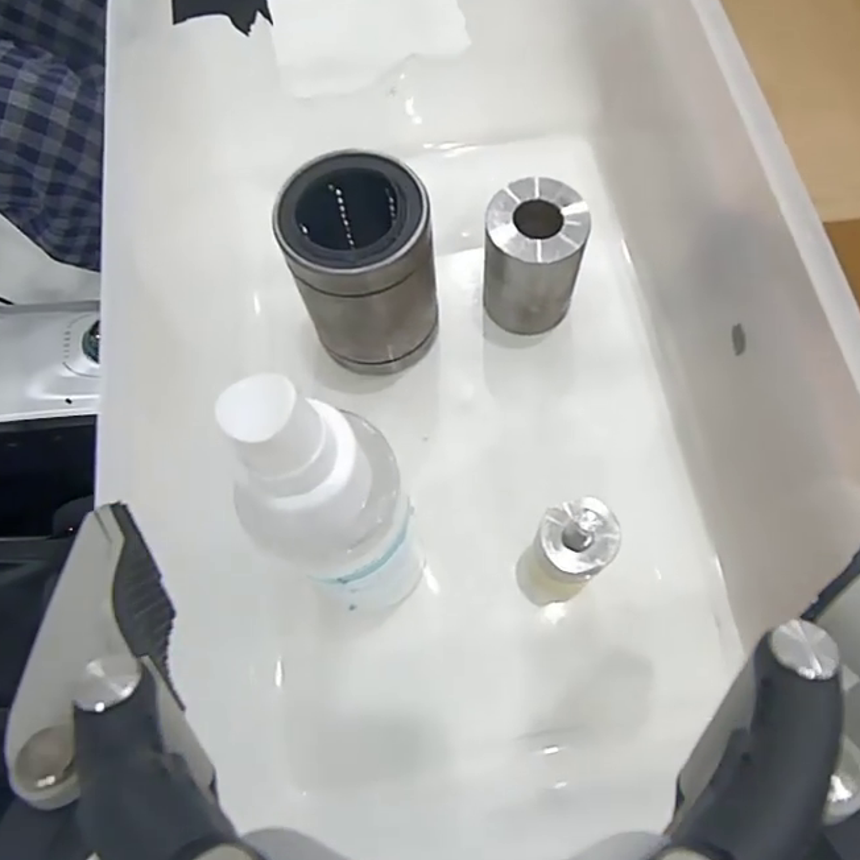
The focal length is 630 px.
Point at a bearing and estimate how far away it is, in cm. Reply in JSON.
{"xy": [355, 280], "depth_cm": 20.1}
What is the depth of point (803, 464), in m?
0.182
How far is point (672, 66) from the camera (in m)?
0.220
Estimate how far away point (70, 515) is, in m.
0.593
